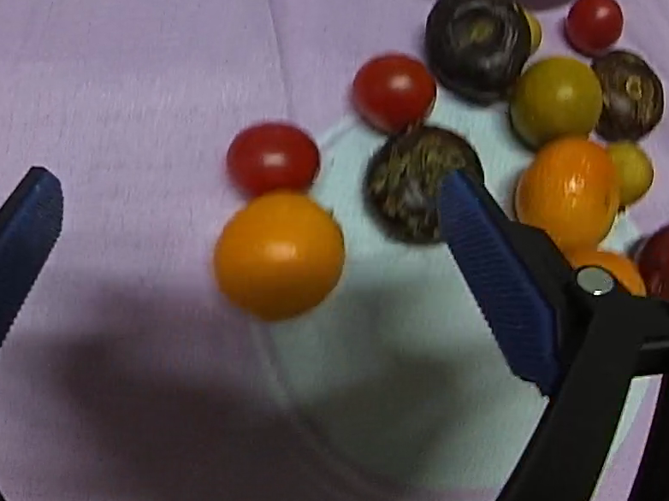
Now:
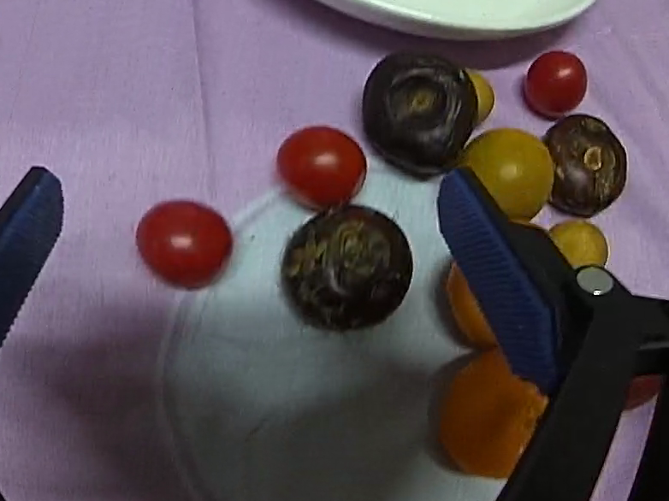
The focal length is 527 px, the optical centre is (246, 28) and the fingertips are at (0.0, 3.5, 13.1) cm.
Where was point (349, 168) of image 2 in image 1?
[422, 91]
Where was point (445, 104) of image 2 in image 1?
[503, 33]
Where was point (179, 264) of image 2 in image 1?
[273, 180]
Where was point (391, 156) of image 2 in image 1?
[454, 85]
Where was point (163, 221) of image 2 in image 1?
[254, 141]
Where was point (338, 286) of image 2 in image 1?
[421, 198]
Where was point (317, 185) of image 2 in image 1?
[393, 107]
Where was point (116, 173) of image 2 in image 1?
[197, 106]
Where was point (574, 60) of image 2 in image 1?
[610, 1]
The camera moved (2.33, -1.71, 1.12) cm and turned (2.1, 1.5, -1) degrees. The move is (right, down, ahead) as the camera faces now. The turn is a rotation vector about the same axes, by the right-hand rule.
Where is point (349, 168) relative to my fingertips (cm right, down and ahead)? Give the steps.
Same point in image 1: (422, 91)
Lens distortion: too large to triangulate
Depth by eye ≈ 16.9 cm
Right of the camera ≈ 3.4 cm
Down from the camera ≈ 4.7 cm
Offset = (right, down, depth) − fingertips = (3.4, 4.7, 16.9) − (0.0, 3.5, 13.1) = (3.4, 1.2, 3.8) cm
Between the fingers? no
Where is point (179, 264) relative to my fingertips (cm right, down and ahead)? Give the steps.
Same point in image 1: (273, 180)
Lens distortion: large, but it has little effect on this depth
Corrected for the turn = (273, 180) rotated by (-2.1, -1.5, 1) degrees = (257, 201)
Parallax in x = 257 − 179 = 78 px
Pixels from centre = 257 − 246 = 11 px
Depth = (focal length × move right − pixels from centre × move ahead) ÷ parallax = (527 × 2.33 − 11 × 1.12) ÷ 78 = (1227.91 − 12.32) ÷ 78 = 1215.59 ÷ 78 = 15.6 cm
Right of the camera ≈ -2.2 cm
Down from the camera ≈ 7.6 cm
Offset = (right, down, depth) − fingertips = (-2.2, 7.6, 15.6) − (0.0, 3.5, 13.1) = (-2.2, 4.1, 2.5) cm
Between the fingers? no
